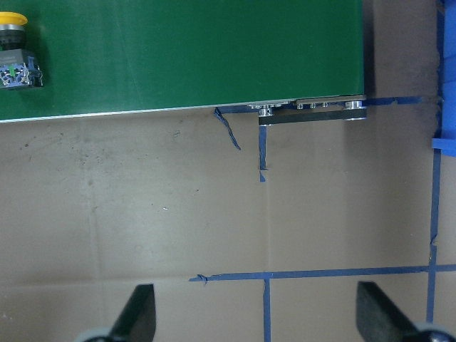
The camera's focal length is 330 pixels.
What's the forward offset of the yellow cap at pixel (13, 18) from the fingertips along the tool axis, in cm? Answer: 22.2 cm
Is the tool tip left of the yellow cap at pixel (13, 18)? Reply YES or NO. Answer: NO
